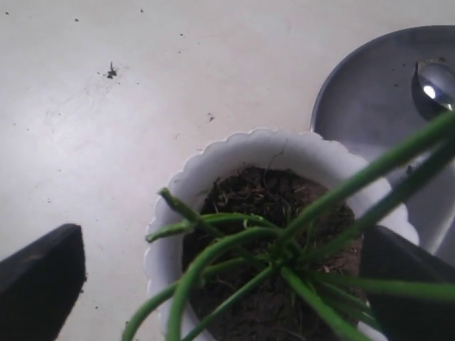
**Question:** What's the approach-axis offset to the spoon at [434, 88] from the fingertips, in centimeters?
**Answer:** 18.7 cm

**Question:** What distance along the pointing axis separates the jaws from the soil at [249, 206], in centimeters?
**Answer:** 6.2 cm

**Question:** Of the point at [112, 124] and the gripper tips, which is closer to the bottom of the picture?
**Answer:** the gripper tips

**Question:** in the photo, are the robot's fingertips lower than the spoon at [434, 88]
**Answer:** yes

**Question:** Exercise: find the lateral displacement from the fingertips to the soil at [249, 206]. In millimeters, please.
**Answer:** right: 13 mm

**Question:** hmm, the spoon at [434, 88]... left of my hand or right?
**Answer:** right

